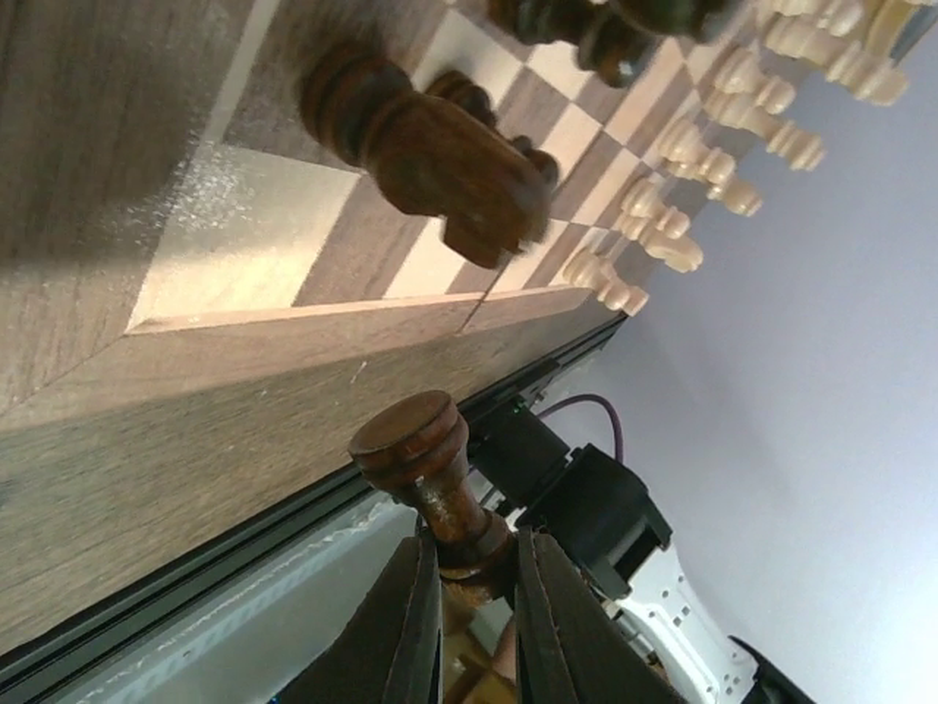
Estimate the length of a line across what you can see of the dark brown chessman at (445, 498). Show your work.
True size ≈ 3.4 cm
Edges: (390, 408), (504, 594)
Apparent size = √((504 − 390)² + (594 − 408)²) = 218 px
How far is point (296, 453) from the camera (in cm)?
23.6
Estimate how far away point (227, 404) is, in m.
0.171
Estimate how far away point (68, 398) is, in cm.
8.8
